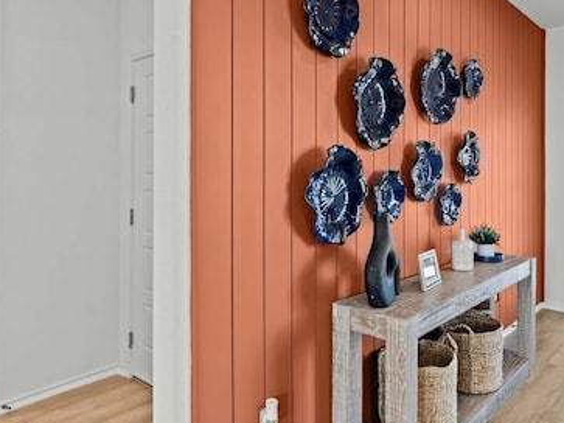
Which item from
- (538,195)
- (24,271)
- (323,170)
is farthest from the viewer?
(538,195)

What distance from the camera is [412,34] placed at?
7.95 feet

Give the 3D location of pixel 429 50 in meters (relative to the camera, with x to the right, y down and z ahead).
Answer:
(0.84, -0.91, 2.58)

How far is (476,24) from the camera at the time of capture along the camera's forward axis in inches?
120

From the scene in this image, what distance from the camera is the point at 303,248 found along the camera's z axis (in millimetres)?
1917

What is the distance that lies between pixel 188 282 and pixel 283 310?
17.6 inches

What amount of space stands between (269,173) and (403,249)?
101 cm

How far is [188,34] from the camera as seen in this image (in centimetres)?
149

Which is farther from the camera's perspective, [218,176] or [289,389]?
[289,389]

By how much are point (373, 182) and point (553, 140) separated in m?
2.94

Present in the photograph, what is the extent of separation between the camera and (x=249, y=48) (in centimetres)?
165

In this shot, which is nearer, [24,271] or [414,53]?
[414,53]

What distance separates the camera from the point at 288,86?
5.90 ft

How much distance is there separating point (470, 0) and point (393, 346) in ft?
7.74

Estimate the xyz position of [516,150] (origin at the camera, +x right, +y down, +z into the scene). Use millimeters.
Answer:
(1915, -499, 3711)

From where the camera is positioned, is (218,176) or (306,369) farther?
(306,369)

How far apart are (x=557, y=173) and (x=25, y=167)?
4.19m

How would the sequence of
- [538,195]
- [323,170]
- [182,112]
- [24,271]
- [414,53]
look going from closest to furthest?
[182,112], [323,170], [414,53], [24,271], [538,195]

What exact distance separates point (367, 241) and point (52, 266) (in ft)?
6.26

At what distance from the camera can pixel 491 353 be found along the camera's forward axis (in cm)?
250

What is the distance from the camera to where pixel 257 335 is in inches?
69.1

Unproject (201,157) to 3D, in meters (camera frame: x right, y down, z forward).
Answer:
(-0.25, -0.17, 1.54)

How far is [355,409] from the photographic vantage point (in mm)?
1944
